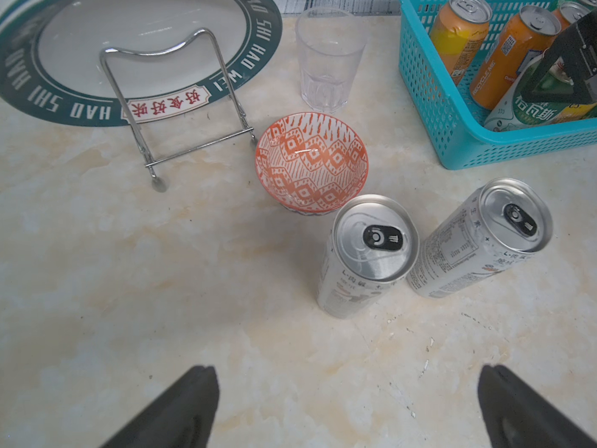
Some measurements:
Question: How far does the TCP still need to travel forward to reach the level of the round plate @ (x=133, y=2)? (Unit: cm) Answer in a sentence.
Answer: The approach depth from the fingertips to the round plate @ (x=133, y=2) is about 15.3 centimeters.

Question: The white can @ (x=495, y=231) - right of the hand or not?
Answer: yep

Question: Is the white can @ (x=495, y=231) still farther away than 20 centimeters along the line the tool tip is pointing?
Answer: nope

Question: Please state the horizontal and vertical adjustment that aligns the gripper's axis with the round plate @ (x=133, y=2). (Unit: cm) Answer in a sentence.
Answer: Aligning the claw with the round plate @ (x=133, y=2) in the end effector's frame takes 13.0 centimeters left and 11.7 centimeters up.

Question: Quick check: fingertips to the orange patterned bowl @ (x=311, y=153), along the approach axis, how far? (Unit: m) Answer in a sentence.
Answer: Counting only the direction the gripper points, the orange patterned bowl @ (x=311, y=153) is ahead of the jaw tips by 0.267 meters.

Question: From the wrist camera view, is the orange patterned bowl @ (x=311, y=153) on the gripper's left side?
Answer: yep

